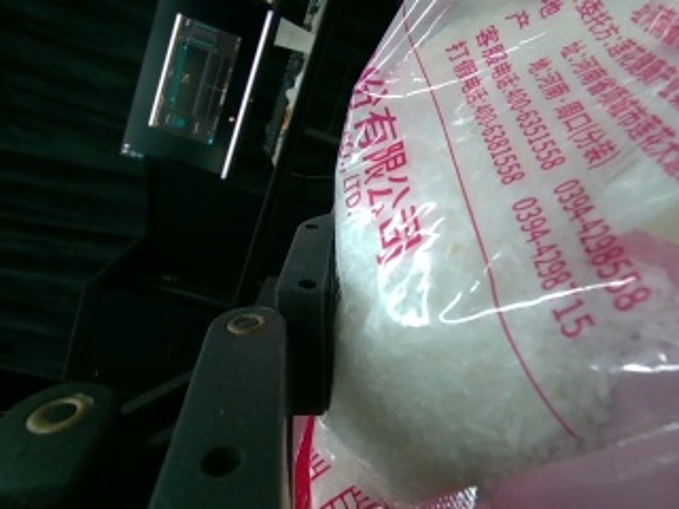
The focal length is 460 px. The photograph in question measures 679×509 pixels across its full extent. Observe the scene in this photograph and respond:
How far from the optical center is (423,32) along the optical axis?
0.109 m

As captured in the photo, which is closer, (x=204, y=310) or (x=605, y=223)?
(x=605, y=223)

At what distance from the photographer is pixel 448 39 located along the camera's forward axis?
0.350 feet

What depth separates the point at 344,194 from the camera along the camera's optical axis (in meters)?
0.096

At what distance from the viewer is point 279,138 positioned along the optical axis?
4.609 ft

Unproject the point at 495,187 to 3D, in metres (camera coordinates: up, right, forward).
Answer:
(0.012, 0.028, 0.079)

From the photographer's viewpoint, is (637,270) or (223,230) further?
(223,230)

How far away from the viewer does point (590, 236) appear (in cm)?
6.6

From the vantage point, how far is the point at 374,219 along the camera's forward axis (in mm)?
90

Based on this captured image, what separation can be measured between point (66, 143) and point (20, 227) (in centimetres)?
42.6

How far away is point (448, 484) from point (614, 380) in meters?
0.030

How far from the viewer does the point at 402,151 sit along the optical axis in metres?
0.095

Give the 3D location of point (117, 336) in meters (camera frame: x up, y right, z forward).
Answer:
(-0.294, -0.792, 1.716)

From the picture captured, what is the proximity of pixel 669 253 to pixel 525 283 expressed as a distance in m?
0.019

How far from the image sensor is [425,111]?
9.8 cm

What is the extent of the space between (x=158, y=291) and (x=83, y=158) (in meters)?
0.712

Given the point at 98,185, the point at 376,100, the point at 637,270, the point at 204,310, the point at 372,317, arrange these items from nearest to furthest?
1. the point at 637,270
2. the point at 372,317
3. the point at 376,100
4. the point at 204,310
5. the point at 98,185

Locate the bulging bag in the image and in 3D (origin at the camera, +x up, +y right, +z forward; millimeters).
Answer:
(563, 264), at (-1, 33, 66)
